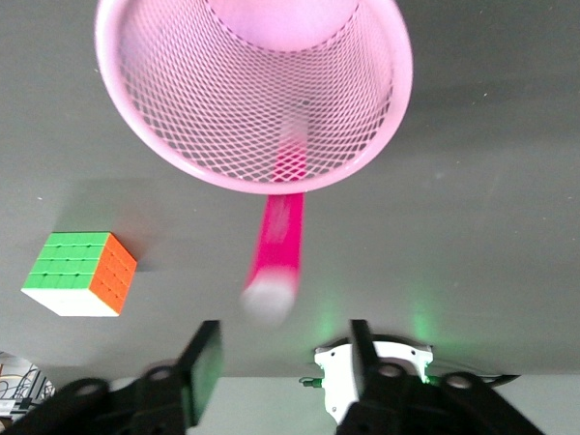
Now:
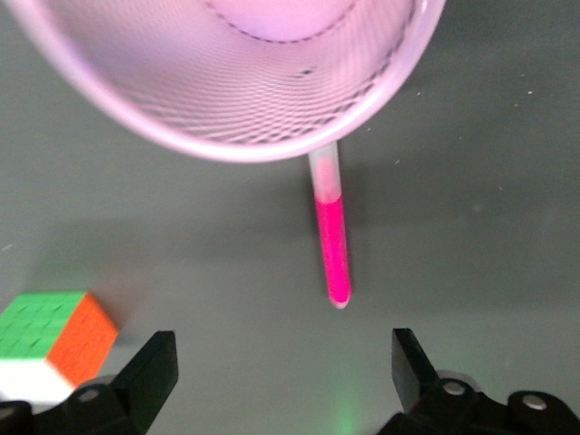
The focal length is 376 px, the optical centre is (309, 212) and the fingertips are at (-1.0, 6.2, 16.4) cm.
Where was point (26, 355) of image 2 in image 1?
[72, 285]
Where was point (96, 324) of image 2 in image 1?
[120, 258]
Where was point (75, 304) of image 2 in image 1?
[103, 244]
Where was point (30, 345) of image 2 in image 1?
[74, 277]
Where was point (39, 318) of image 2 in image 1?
[75, 254]
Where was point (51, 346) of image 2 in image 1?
[91, 279]
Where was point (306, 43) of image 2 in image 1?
[299, 55]
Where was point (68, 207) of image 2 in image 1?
[93, 169]
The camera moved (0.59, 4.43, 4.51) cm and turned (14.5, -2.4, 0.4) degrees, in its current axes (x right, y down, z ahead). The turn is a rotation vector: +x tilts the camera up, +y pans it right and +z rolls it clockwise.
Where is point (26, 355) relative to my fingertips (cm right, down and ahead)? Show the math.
Match in image 1: (72, 285)
Lens distortion: small
With the camera's turn undone = (72, 285) rotated by (-14.5, 2.4, -0.4) degrees = (75, 390)
Shift in x = 75 - 26 = 49 px
Pixels from centre = 75 - 309 = -234 px
Depth = (focal length × move right - pixels from centre × move ahead) / shift = (376 × 0.59 - (-234) × 4.51) / 49 = (221.84 - (-1055.34)) / 49 = 1277.18 / 49 = 26.1 cm
Right of the camera ≈ -19.9 cm
Down from the camera ≈ 10.0 cm
Offset = (right, down, depth) - fingertips = (-19.9, 10.0, 26.1) - (-1.0, 6.2, 16.4) = (-18.9, 3.8, 9.7) cm
Between the fingers? no
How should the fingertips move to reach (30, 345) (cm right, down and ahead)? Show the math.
Match in image 1: (74, 277)
Lens distortion: small
With the camera's turn undone = (74, 277) rotated by (-14.5, 2.4, -0.4) degrees = (79, 380)
Shift in x = 79 - 30 = 49 px
Pixels from centre = 79 - 309 = -230 px
Depth = (focal length × move right - pixels from centre × move ahead) / shift = (376 × 0.59 - (-230) × 4.51) / 49 = (221.84 - (-1037.3)) / 49 = 1259.14 / 49 = 25.7 cm
Right of the camera ≈ -19.3 cm
Down from the camera ≈ 9.2 cm
Offset = (right, down, depth) - fingertips = (-19.3, 9.2, 25.7) - (-1.0, 6.2, 16.4) = (-18.3, 3.0, 9.3) cm
Between the fingers? no
